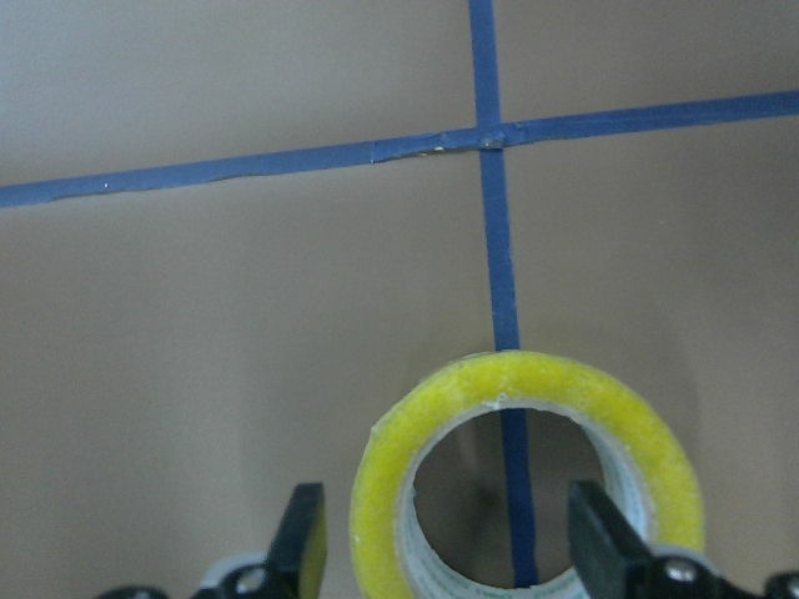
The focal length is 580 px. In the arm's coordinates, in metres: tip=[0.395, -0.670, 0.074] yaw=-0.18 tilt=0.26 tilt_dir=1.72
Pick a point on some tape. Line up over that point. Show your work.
Tape: pixel (651, 481)
Where the gripper would land: (449, 469)
Offset right in the image ≈ 0.064 m
Offset up in the image ≈ 0.002 m
Image right, in the arm's axes = (cos(yaw), sin(yaw)) = (cos(-0.18), sin(-0.18)) = (0.984, -0.179)
Image up, in the arm's axes = (-sin(yaw), cos(yaw)) = (0.179, 0.984)
Move = offset right * image right + offset up * image up = 0.064 * (0.984, -0.179) + 0.002 * (0.179, 0.984) = (0.063, -0.009) m
Goal = tip + move = (0.395, -0.670) + (0.063, -0.009) = (0.458, -0.679) m
Length of the move = sqrt(0.063^2 + (-0.009)^2) = 0.064 m
Lined up to begin with (within 0.02 m)? 0.064 >= 0.02, so no
